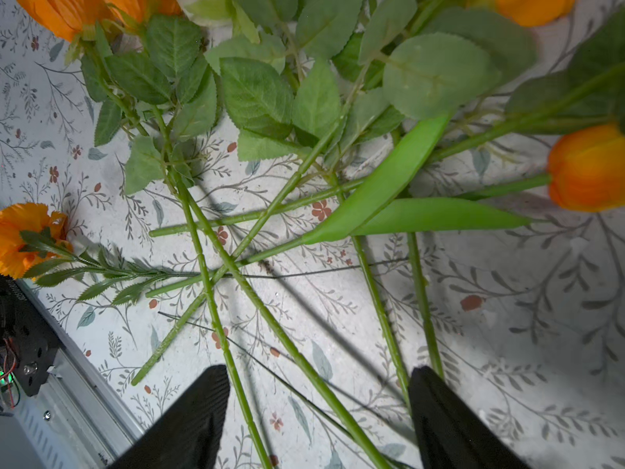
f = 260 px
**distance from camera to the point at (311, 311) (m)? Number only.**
0.180

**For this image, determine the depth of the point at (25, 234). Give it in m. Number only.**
0.248

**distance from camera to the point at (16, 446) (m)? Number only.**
0.315

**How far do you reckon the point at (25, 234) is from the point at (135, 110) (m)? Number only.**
0.148

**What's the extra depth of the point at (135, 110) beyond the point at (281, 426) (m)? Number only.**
0.044

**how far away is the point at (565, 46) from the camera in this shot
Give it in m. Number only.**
0.127

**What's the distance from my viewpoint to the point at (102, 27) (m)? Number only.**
0.232

